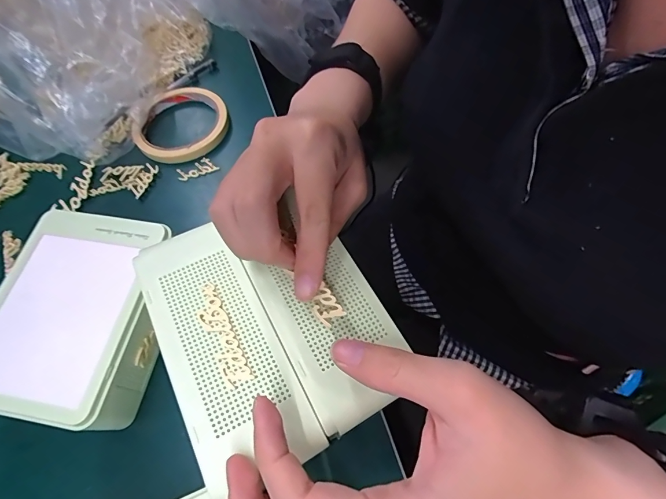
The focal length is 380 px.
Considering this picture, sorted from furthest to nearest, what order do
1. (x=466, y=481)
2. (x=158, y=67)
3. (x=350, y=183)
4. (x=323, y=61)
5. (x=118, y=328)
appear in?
(x=158, y=67) > (x=323, y=61) > (x=118, y=328) > (x=350, y=183) > (x=466, y=481)

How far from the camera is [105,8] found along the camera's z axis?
0.334 metres

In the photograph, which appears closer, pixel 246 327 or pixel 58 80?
pixel 246 327

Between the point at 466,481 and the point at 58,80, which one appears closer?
the point at 466,481

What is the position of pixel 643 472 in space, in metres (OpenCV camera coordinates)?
(0.122, 0.088, 0.157)

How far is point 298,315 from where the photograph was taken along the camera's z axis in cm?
19.4

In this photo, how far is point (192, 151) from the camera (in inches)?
14.36

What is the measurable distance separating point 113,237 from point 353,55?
8.59 inches

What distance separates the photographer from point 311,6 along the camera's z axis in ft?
1.721

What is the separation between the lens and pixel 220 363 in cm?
18.4

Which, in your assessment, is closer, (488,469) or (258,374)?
(488,469)

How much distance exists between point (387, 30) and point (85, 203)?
12.43 inches

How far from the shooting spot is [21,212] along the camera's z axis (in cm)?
35.7

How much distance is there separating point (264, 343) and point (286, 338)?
11 millimetres

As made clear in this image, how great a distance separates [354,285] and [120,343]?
0.512 ft

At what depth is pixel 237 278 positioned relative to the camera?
0.204m

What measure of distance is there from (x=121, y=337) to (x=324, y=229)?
0.157 metres

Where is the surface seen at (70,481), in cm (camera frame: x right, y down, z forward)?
(-17.7, 15.6, 25.7)

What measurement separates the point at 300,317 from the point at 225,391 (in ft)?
0.159

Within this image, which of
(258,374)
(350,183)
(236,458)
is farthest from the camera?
(350,183)

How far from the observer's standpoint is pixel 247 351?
18.7 cm

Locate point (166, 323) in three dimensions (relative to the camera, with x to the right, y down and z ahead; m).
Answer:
(-0.085, 0.037, 0.193)

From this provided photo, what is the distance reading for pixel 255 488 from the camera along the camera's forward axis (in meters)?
0.155
